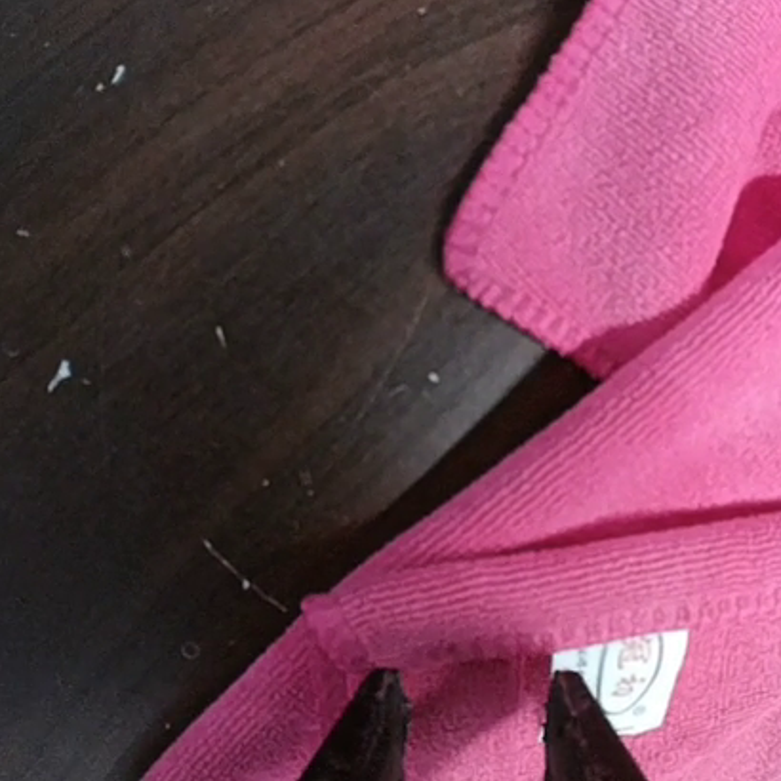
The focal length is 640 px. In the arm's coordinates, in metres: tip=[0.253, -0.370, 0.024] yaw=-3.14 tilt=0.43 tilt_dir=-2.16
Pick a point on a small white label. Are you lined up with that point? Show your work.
Small white label: pixel (629, 675)
Where the gripper would land: (463, 682)
Gap right in the image ≈ 0.029 m
Gap up in the image ≈ -0.002 m
Image right, in the arm's axes = (cos(yaw), sin(yaw)) = (cos(-3.14), sin(-3.14)) = (-1.000, -0.002)
Image up, in the arm's axes = (-sin(yaw), cos(yaw)) = (0.002, -1.000)
Move = gap right × image right + gap up × image up = 0.029 × (-1.000, -0.002) + (-0.002) × (0.002, -1.000) = (-0.029, 0.002) m
Goal = tip + move = (0.253, -0.370) + (-0.029, 0.002) = (0.224, -0.368) m
Length of the move = √((-0.029)² + 0.002²) = 0.029 m
Lined up (within 0.02 m)? 0.029 ≥ 0.02, so no
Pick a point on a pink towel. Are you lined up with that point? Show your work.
Pink towel: pixel (768, 199)
Where the gripper would land: (463, 682)
Gap right in the image ≈ 0.057 m
Gap up in the image ≈ 0.084 m
Image right, in the arm's axes = (cos(yaw), sin(yaw)) = (cos(-3.14), sin(-3.14)) = (-1.000, -0.002)
Image up, in the arm's axes = (-sin(yaw), cos(yaw)) = (0.002, -1.000)
Move = gap right × image right + gap up × image up = 0.057 × (-1.000, -0.002) + 0.084 × (0.002, -1.000) = (-0.057, -0.084) m
Goal = tip + move = (0.253, -0.370) + (-0.057, -0.084) = (0.196, -0.454) m
Length of the move = √((-0.057)² + (-0.084)²) = 0.102 m
Lined up (within 0.02 m)? 0.102 ≥ 0.02, so no
